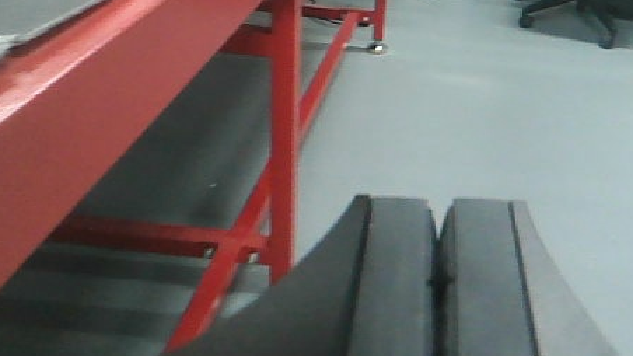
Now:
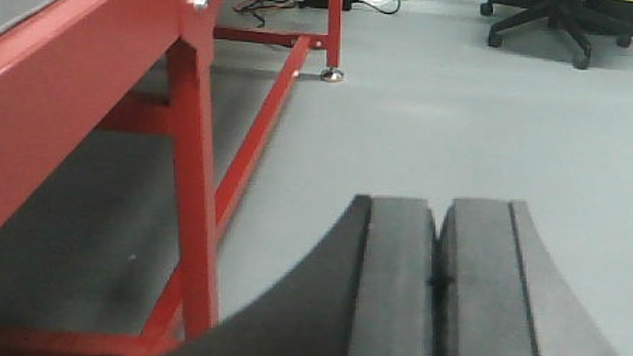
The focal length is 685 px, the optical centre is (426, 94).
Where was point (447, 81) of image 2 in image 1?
[481, 56]
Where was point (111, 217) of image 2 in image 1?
[192, 155]
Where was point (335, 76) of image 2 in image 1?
[379, 48]
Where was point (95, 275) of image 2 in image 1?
[183, 197]
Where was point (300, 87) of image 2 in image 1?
[348, 57]
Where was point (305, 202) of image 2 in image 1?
[356, 149]
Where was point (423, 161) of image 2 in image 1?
[459, 121]
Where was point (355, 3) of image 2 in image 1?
out of view
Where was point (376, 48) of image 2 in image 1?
[416, 26]
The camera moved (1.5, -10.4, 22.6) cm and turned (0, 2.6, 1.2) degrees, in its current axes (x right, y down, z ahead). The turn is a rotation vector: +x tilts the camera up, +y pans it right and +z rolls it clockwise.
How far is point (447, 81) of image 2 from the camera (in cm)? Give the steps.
Same point in image 1: (481, 56)
Lens distortion: small
With the camera's turn undone = (481, 56) rotated by (0, -2.6, -1.2) degrees = (449, 55)
Disparity in y = 55 − 81 = -26 px
Pixels from centre = 55 − 94 = -39 px
Depth = (focal length × move down − pixels from centre × move ahead) ÷ disparity = (685 × (-10.4) − (-39) × 22.6) ÷ (-26) = (-7124 − (-881.4)) ÷ (-26) = -6242.6 ÷ (-26) = 240.1 cm
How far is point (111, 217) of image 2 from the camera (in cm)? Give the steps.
Same point in image 1: (192, 155)
Lens distortion: small
With the camera's turn undone = (192, 155) rotated by (0, -2.6, -1.2) degrees = (158, 161)
Disparity in y = 161 − 217 = -56 px
Pixels from centre = 161 − 94 = 67 px
Depth = (focal length × move down − pixels from centre × move ahead) ÷ disparity = (685 × (-10.4) − 67 × 22.6) ÷ (-56) = (-7124 − 1514.2) ÷ (-56) = -8638.2 ÷ (-56) = 154.3 cm
